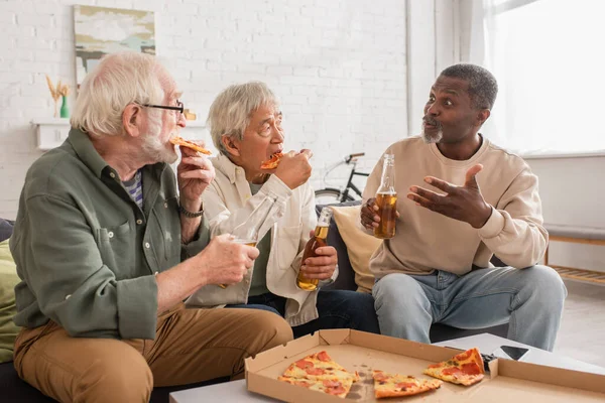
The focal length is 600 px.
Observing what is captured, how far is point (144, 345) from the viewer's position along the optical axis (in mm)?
1525

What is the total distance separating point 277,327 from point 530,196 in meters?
1.07

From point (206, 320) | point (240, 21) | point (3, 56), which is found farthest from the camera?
point (240, 21)

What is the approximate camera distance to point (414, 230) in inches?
85.6

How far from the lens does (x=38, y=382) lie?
55.4 inches

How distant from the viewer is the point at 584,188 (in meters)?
5.16

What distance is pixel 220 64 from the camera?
5.96m

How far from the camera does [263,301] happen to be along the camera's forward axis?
2010 millimetres

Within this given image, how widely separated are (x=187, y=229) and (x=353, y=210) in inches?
40.4

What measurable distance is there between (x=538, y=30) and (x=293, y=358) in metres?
5.29

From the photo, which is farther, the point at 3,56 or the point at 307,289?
the point at 3,56

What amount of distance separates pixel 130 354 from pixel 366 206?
39.0 inches

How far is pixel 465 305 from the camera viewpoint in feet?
6.83

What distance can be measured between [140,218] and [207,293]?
1.38 feet

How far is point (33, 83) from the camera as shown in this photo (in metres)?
5.25

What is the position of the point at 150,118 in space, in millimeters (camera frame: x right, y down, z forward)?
(-396, -217, 1576)

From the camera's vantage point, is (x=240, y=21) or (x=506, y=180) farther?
(x=240, y=21)

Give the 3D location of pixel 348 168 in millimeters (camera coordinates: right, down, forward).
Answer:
(498, -356, 6566)

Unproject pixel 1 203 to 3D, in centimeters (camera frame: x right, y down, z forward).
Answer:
(-255, 1, 512)

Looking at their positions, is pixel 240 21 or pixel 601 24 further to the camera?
pixel 240 21

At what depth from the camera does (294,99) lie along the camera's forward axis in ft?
20.7

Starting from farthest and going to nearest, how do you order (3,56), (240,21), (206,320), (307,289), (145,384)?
1. (240,21)
2. (3,56)
3. (307,289)
4. (206,320)
5. (145,384)

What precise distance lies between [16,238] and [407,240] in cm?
130
